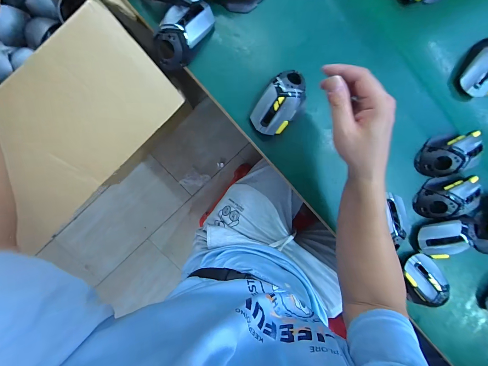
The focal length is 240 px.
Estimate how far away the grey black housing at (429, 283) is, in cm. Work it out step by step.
Edge pixels: (425, 255), (426, 306)
Real size ~ 9.6 cm
Size in the image = sqrt((426 - 425)**2 + (306 - 255)**2) = 51 px
Depth = focal length * real size / size in the image = 240 * 9.6 / 51 = 45.2 cm
